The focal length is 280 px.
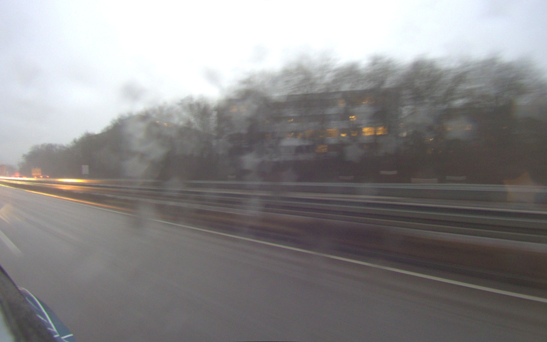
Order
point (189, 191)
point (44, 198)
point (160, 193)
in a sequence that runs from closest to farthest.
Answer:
point (189, 191) → point (160, 193) → point (44, 198)

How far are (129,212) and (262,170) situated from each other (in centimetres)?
2437

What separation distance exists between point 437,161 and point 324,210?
2572 centimetres

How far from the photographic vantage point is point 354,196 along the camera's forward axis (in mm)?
6155

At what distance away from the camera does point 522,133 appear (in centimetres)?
2789

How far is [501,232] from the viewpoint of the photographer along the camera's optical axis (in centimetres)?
430

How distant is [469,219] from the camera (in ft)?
15.2

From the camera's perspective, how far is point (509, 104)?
3439 cm

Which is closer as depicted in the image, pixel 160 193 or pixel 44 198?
pixel 160 193

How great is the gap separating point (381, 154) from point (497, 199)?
30123mm

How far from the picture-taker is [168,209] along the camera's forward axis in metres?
11.7

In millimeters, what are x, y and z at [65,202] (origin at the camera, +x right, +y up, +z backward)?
(-11781, -1810, -16421)

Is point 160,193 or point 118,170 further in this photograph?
point 118,170

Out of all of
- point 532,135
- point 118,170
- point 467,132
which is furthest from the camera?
point 118,170

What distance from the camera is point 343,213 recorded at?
19.9 feet

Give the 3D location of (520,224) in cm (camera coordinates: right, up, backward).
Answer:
(372, -78, -421)

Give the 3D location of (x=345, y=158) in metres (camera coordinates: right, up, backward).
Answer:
(7.94, 1.14, -29.69)

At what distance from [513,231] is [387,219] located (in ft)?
6.02

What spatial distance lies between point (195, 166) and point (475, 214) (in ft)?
117

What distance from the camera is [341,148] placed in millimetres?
29298

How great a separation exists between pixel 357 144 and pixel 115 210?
90.0 feet

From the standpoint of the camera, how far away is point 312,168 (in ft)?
108

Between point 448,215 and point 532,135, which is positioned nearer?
point 448,215
